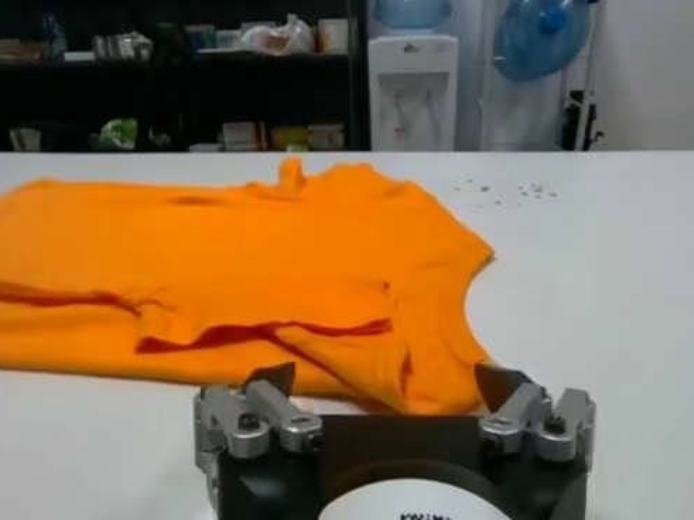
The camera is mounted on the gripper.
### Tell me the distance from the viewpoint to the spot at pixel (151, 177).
Roughly 0.607 m

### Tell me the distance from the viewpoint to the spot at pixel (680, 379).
Roughly 0.233 m

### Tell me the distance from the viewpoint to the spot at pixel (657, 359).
Roughly 0.247 m

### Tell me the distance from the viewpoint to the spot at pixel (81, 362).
Roughly 0.276 m

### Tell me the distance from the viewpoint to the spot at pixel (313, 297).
Roughly 0.318 m

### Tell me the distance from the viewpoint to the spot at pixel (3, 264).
Roughly 0.396 m

